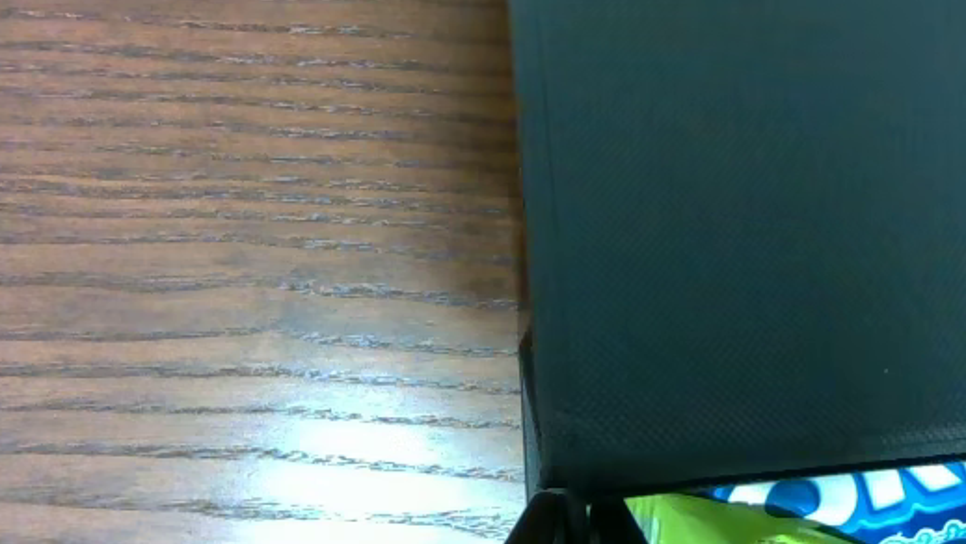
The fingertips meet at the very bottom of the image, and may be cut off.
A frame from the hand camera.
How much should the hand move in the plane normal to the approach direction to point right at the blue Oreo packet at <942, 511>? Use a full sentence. It's 0.082 m to the right and 0.025 m down in the gripper's frame.
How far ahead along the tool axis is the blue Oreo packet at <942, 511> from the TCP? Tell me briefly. Roughly 0.028 m ahead of the tips.
